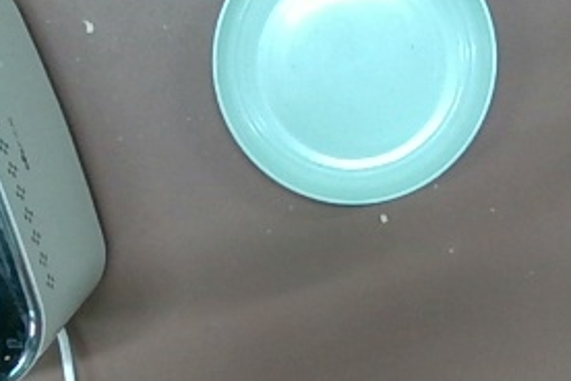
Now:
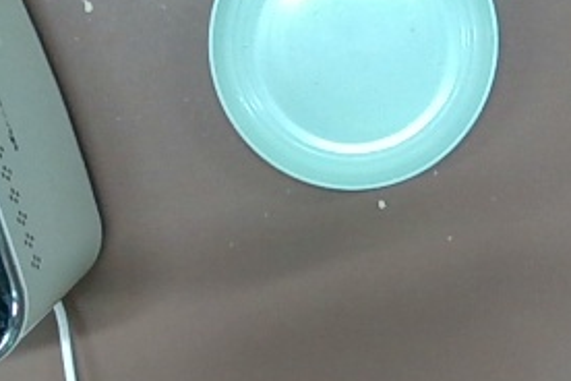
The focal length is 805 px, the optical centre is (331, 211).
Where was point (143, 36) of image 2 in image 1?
[145, 56]
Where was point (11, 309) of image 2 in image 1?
[29, 329]
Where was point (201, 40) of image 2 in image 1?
[203, 59]
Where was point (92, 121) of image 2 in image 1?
[93, 141]
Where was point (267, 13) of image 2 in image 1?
[269, 32]
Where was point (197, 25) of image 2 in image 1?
[199, 45]
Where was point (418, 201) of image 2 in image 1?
[420, 215]
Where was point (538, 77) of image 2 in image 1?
[534, 91]
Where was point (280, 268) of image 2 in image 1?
[284, 284]
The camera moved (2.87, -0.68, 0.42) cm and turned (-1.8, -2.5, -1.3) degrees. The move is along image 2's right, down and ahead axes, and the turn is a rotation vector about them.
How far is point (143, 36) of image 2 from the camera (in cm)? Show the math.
Match in image 1: (145, 56)
Lens distortion: small
With the camera's turn undone = (145, 56) rotated by (1.8, 2.5, 1.3) degrees = (184, 27)
Parallax in x = 184 - 143 = 41 px
Pixels from centre = 184 - 331 = -147 px
Depth = (focal length * move right - pixels from centre * move ahead) / parallax = (805 * 2.87 - (-147) * 0.42) / 41 = (2310.35 - (-61.74)) / 41 = 2372.09 / 41 = 57.9 cm
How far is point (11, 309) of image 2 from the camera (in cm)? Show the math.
Match in image 1: (29, 329)
Lens distortion: small
With the camera's turn undone = (29, 329) rotated by (1.8, 2.5, 1.3) degrees = (67, 295)
Parallax in x = 67 - 11 = 56 px
Pixels from centre = 67 - 331 = -264 px
Depth = (focal length * move right - pixels from centre * move ahead) / parallax = (805 * 2.87 - (-264) * 0.42) / 56 = (2310.35 - (-110.88)) / 56 = 2421.23 / 56 = 43.2 cm
